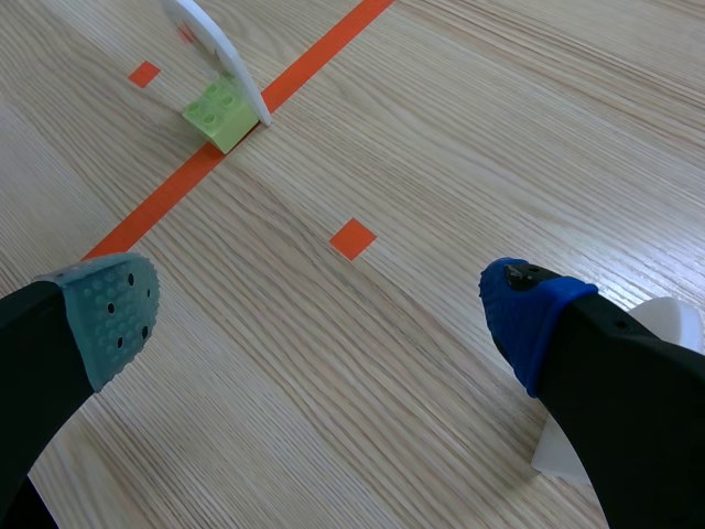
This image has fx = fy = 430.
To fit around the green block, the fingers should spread 3.6 cm.
